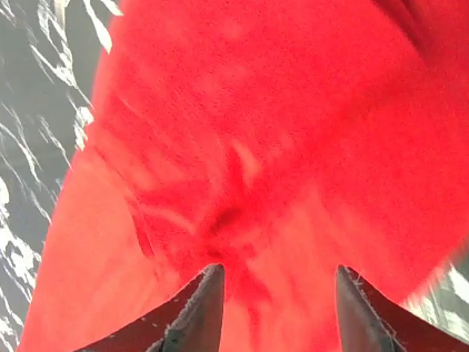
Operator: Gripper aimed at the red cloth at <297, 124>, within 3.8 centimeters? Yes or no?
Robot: Yes.
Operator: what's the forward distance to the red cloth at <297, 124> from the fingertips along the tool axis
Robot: 11.1 centimeters.
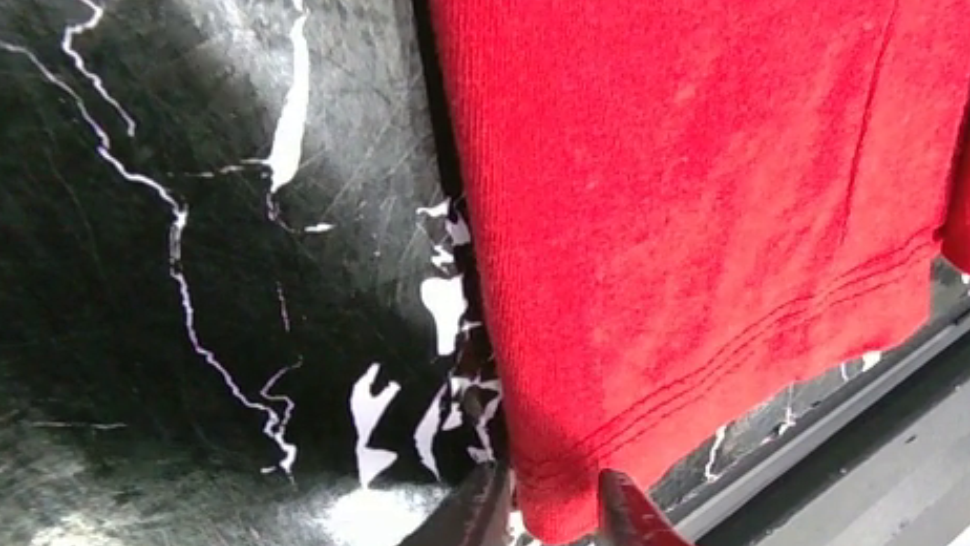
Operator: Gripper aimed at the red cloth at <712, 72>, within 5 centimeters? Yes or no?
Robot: No.
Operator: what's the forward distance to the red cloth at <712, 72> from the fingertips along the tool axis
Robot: 3.6 centimeters.
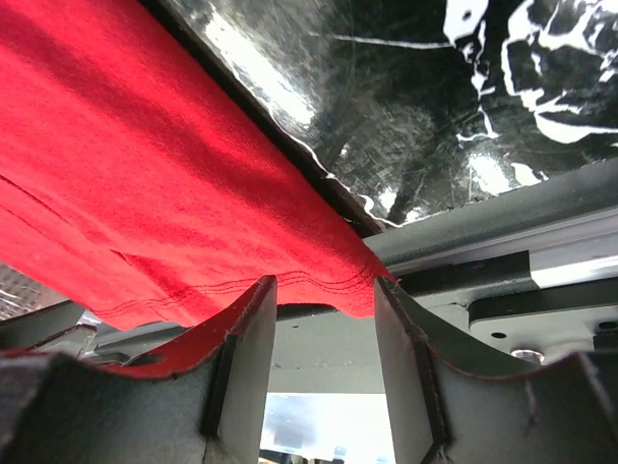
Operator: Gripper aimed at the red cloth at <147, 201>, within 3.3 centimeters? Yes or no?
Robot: No.
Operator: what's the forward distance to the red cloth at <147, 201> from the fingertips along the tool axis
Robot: 3.2 centimeters.
